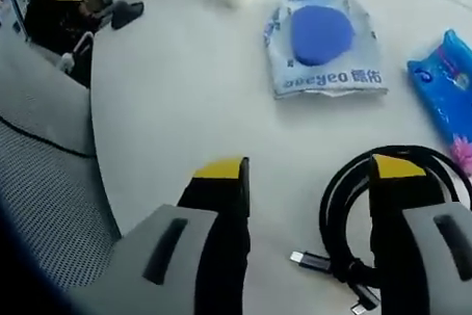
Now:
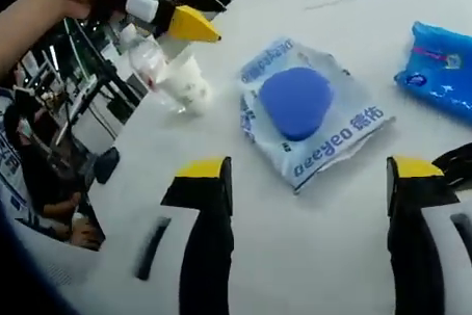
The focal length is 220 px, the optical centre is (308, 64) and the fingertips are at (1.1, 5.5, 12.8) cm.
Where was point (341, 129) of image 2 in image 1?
[341, 72]
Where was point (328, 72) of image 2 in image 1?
[359, 27]
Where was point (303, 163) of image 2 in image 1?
[295, 80]
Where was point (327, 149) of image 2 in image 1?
[321, 80]
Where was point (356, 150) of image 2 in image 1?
[342, 93]
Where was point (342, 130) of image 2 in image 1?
[341, 73]
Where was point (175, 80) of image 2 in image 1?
out of view
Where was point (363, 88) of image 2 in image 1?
[378, 54]
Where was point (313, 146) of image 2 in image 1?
[311, 73]
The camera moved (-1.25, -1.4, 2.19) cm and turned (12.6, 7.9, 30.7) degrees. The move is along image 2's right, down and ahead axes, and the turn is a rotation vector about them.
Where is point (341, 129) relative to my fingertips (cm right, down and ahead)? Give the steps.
Match in image 1: (341, 72)
Lens distortion: too large to triangulate
Estimated depth ~ 17.6 cm
Right of the camera ~ 2.7 cm
Down from the camera ~ 5.4 cm
From the fingertips = (right, down, depth) - fingertips = (2.7, 5.4, 17.6) - (1.1, 5.5, 12.8) = (1.6, -0.1, 4.8) cm
Between the fingers? no
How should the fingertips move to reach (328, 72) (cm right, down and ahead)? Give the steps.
Match in image 1: (359, 27)
Lens distortion: too large to triangulate
Estimated depth ~ 24.6 cm
Right of the camera = (x - centre x) * depth / focal length = (328 - 308) * 24.6 / 220 = 2.2 cm
Down from the camera = (y - centre y) * depth / focal length = (72 - 64) * 24.6 / 220 = 0.9 cm
From the fingertips = (right, down, depth) - fingertips = (2.2, 0.9, 24.6) - (1.1, 5.5, 12.8) = (1.1, -4.6, 11.8) cm
Between the fingers? no
